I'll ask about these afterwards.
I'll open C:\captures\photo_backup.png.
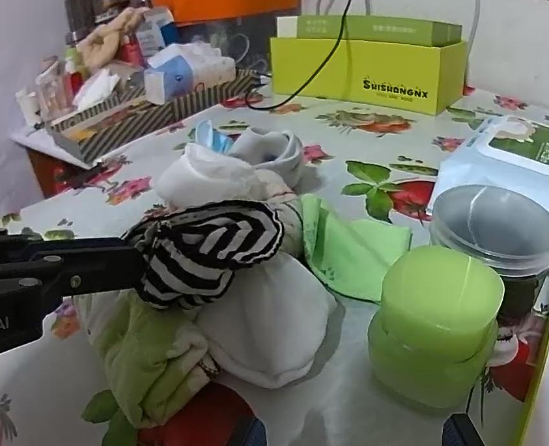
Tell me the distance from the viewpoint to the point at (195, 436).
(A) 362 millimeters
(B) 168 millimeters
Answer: B
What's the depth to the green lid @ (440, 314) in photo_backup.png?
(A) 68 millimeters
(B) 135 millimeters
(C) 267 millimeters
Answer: B
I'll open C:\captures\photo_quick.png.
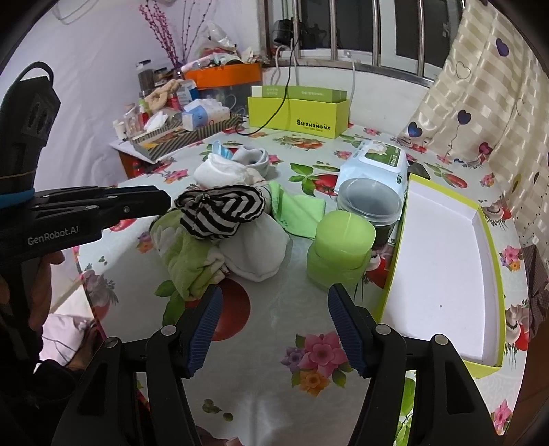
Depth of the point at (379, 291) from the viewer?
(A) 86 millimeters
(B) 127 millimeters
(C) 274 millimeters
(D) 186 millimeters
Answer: D
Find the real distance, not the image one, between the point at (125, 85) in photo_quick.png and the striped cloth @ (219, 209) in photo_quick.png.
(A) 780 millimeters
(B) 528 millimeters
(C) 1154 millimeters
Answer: C
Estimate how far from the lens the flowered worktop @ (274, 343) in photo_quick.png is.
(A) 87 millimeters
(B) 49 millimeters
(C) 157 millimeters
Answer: C
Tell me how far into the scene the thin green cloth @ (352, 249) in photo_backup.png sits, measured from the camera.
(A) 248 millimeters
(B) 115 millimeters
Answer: A
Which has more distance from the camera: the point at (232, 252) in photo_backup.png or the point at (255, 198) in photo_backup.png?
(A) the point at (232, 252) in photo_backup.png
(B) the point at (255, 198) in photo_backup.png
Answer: B
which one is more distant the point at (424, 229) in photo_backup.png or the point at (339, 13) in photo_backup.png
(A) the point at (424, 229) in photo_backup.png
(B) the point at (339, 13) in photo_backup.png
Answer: B
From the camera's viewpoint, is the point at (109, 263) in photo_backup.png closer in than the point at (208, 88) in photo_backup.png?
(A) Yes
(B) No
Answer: A
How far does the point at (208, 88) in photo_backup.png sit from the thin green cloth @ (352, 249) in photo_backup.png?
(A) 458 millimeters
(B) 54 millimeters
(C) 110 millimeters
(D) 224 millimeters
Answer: A
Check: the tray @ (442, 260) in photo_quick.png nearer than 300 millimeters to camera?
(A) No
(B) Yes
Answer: B
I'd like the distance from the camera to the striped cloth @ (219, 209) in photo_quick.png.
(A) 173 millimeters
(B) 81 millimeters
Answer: A
